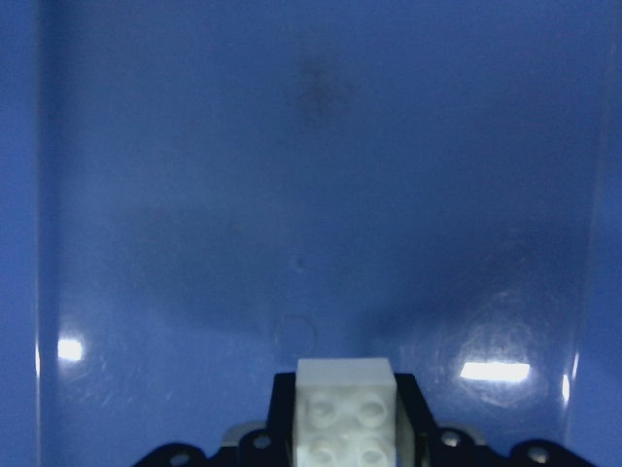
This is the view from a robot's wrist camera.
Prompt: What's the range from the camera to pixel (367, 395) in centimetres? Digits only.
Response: 14.2

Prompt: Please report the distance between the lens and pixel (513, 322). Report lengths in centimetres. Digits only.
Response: 17.9

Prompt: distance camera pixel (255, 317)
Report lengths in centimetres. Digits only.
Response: 18.4

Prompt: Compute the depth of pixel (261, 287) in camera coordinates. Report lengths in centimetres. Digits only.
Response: 18.3

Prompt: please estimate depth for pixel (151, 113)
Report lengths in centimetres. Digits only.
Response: 17.9

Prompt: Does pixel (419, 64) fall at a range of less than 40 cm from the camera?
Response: yes

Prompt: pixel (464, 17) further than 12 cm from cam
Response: yes

